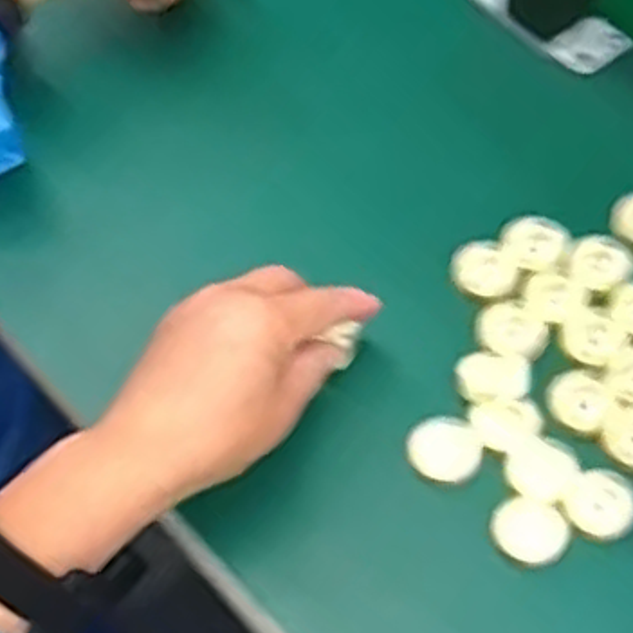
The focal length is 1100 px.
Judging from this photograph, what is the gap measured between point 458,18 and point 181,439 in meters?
0.372

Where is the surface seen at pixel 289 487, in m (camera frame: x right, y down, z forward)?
(-0.014, 0.087, 0.554)

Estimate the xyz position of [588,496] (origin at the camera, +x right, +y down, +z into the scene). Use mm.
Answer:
(124, 82, 491)

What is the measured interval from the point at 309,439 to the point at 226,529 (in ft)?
0.203

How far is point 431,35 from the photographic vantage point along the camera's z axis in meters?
0.700

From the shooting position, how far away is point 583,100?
68.2 centimetres

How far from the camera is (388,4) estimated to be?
702mm

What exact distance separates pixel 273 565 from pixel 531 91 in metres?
0.336

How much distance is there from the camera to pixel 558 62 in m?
0.658

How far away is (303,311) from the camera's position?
0.486 meters

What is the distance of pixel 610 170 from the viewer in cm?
68.7

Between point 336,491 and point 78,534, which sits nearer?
point 78,534

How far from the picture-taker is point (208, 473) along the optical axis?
45.3 centimetres

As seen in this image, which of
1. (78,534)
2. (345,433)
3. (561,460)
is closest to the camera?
(78,534)

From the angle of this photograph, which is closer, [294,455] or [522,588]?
[522,588]

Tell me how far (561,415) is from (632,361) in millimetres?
46

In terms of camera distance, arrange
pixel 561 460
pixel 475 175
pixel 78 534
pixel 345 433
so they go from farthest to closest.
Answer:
1. pixel 475 175
2. pixel 345 433
3. pixel 561 460
4. pixel 78 534

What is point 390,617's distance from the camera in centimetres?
52.7

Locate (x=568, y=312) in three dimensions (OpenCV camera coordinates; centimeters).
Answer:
(12.6, -0.2, 54.8)

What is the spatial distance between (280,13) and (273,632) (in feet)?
1.320

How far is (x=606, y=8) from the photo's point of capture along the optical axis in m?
0.665

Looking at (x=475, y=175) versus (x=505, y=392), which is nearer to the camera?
(x=505, y=392)

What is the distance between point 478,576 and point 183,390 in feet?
0.576
